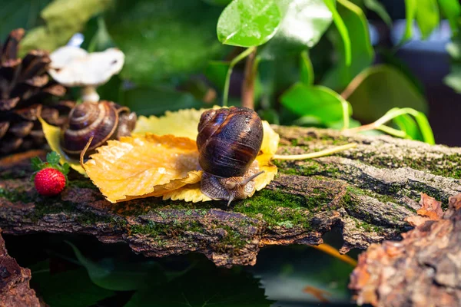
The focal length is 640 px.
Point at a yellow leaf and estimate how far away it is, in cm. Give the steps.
Pixel: (163, 160)
Opposite edges: (84, 168), (276, 146)
Size in the image = √((276 - 84)² + (168 - 146)²) = 193 px
True size ≈ 10.0 cm
Depth = focal length × true size / size in the image = 640 × 10.0 / 193 = 33.2 cm
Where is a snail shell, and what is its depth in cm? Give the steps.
Pixel: (229, 152)
Opposite edges: (227, 204), (232, 107)
Size in the image = √((232 - 227)² + (204 - 107)²) = 97 px
True size ≈ 4.7 cm
Depth = focal length × true size / size in the image = 640 × 4.7 / 97 = 31.0 cm
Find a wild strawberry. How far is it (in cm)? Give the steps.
Pixel: (49, 175)
Opposite edges: (48, 153), (51, 195)
Size in the image = √((51 - 48)² + (195 - 153)²) = 42 px
True size ≈ 2.1 cm
Depth = focal length × true size / size in the image = 640 × 2.1 / 42 = 32.0 cm
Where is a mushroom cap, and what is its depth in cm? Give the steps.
Pixel: (84, 66)
Opposite edges: (48, 68), (123, 64)
Size in the image = √((123 - 48)² + (68 - 64)²) = 75 px
True size ≈ 4.5 cm
Depth = focal length × true size / size in the image = 640 × 4.5 / 75 = 38.4 cm
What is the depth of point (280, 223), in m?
0.307
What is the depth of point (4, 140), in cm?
39.5
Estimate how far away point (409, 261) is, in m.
0.262
